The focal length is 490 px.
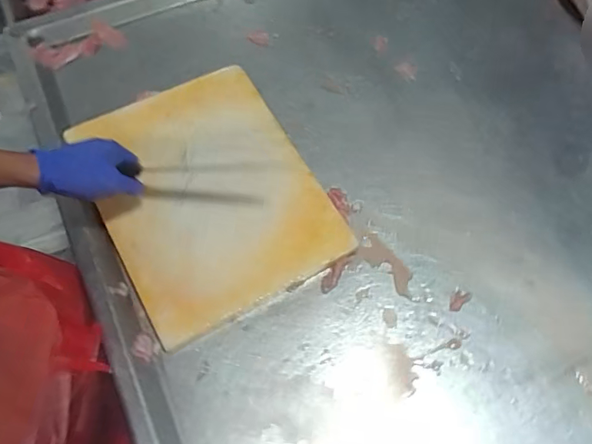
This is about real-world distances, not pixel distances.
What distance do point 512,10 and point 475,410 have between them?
73.0cm

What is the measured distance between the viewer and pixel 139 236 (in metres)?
0.691

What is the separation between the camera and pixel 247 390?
0.643 meters

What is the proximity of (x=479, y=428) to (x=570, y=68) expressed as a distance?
660 mm

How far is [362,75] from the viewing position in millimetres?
839

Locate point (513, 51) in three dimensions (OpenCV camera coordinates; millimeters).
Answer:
(402, -317, 911)

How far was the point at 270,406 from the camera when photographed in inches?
25.05

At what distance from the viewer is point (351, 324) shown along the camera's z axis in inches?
26.77

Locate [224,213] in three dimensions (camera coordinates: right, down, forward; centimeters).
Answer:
(-10.3, -1.2, 71.1)

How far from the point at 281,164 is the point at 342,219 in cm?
12.7

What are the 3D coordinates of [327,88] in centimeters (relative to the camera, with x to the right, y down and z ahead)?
(5.4, -22.6, 83.4)

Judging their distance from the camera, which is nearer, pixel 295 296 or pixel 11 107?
pixel 295 296

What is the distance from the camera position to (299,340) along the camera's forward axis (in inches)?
26.35

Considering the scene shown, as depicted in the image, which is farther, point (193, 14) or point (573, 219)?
point (193, 14)

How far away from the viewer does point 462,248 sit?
2.388 feet

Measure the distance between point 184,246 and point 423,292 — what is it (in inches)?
13.57

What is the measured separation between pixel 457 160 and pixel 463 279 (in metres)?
0.202

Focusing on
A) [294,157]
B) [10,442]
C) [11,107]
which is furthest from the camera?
[11,107]

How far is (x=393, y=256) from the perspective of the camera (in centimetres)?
72.4

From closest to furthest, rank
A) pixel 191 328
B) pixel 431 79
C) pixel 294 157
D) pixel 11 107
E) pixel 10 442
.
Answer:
pixel 10 442 → pixel 191 328 → pixel 294 157 → pixel 431 79 → pixel 11 107

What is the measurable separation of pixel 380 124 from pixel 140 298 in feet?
1.511

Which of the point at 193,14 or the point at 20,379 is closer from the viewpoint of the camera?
the point at 20,379

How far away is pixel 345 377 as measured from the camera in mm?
654
